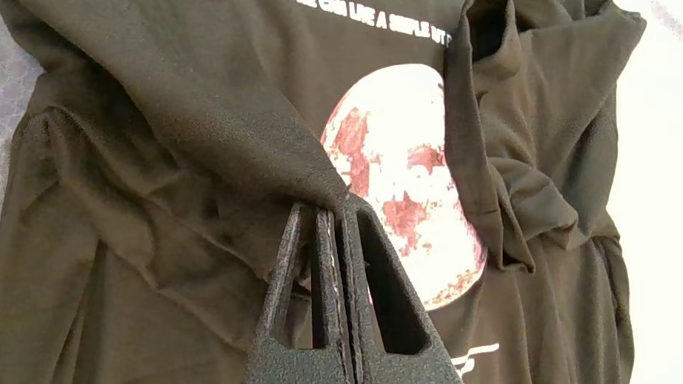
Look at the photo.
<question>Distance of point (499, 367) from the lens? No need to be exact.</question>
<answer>about 306 mm</answer>
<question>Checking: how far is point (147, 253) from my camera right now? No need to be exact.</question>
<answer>about 179 mm</answer>
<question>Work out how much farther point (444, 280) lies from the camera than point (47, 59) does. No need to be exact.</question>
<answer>about 116 mm</answer>
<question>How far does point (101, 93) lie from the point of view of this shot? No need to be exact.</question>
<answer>about 167 mm</answer>
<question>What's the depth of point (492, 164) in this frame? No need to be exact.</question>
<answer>about 282 mm</answer>
